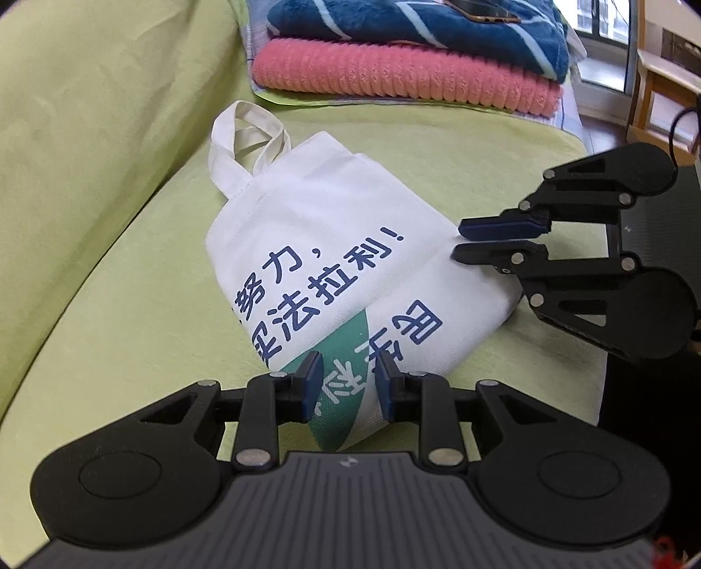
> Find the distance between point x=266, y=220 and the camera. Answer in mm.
Somewhere near 221 mm.
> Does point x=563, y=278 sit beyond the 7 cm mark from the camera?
Yes.
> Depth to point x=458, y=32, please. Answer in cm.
About 30.6 cm from the camera.
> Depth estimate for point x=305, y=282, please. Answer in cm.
Approximately 19.3 cm.
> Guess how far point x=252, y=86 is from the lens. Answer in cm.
Its depth is about 49.3 cm.
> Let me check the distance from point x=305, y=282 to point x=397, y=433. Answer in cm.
Roughly 10.1 cm in a straight line.
